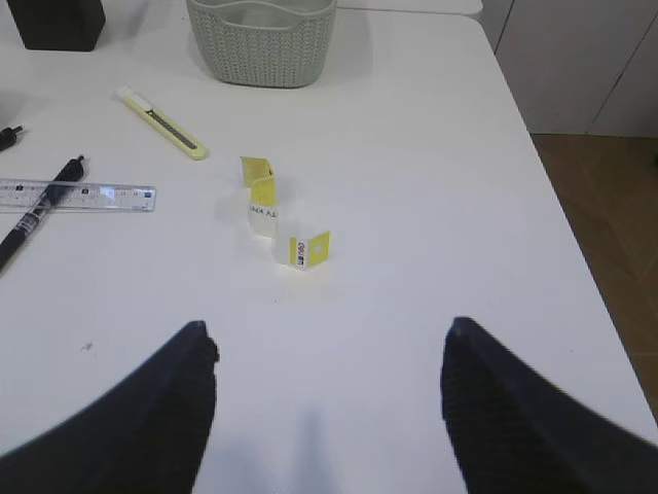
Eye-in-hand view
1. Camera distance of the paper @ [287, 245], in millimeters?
395mm.
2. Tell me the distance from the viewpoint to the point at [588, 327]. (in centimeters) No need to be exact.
39cm.
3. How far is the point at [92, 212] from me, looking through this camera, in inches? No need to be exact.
17in.
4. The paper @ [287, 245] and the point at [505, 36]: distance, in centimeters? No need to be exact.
117cm.
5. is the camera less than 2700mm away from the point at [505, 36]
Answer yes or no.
Yes.
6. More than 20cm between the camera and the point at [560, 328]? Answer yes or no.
Yes.
